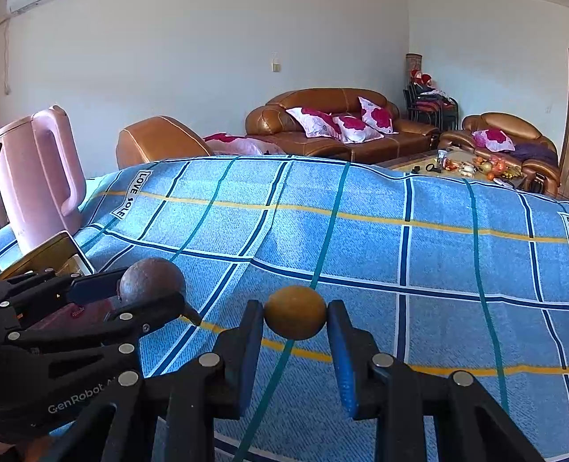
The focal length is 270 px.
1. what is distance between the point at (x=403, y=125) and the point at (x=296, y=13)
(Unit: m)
1.793 metres
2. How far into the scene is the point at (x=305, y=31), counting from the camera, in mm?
2349 millimetres
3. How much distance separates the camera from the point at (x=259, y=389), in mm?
149 millimetres
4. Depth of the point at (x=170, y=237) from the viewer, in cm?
31.0 centimetres
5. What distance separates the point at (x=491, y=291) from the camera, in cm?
19.1 centimetres
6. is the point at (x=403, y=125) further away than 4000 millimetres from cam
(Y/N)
N
